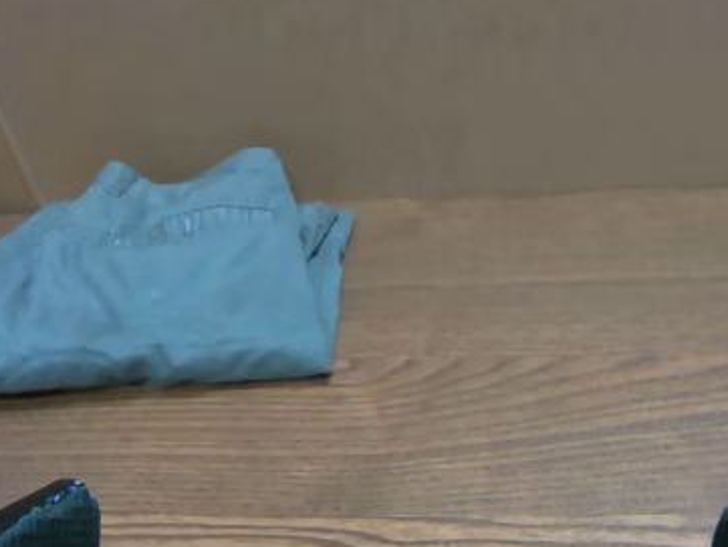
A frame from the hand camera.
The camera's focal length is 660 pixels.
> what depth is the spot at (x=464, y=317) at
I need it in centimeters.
43.3 centimeters
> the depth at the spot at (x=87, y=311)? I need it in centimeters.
41.8 centimeters
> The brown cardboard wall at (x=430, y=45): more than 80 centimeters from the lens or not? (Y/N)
N
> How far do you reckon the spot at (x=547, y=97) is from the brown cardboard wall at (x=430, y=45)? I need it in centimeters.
10.8 centimeters
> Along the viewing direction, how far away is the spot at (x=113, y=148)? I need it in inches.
24.8 inches
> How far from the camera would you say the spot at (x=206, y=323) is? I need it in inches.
16.0 inches
